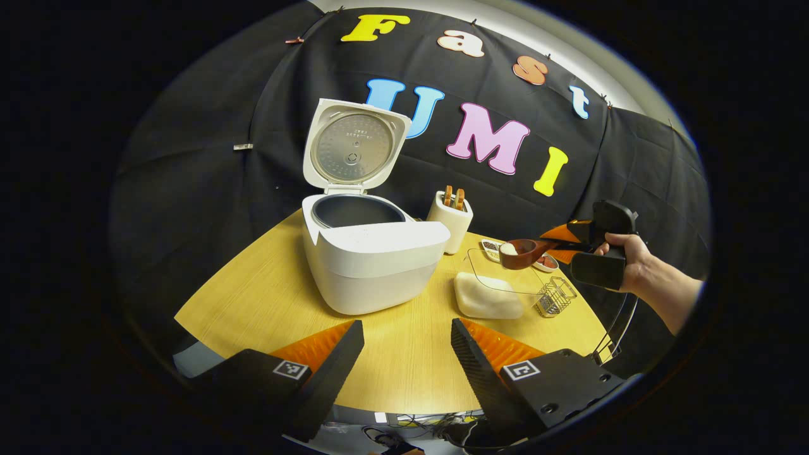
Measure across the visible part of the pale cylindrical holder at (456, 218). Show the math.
Real size ≈ 13.1 cm
Edges: (428, 214), (466, 230)
Size in pixels = √((466 − 428)² + (230 − 214)²) = 41 px
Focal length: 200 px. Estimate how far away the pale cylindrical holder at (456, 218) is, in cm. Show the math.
Distance = focal length × real size ÷ size in pixels = 200 × 13.1 ÷ 41 = 63.9 cm
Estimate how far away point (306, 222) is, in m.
0.343
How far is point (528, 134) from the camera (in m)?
0.715
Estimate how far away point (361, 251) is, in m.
0.254
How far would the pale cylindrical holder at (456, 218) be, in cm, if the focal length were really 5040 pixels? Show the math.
Distance = focal length × real size ÷ size in pixels = 5040 × 13.1 ÷ 41 = 1610.3 cm
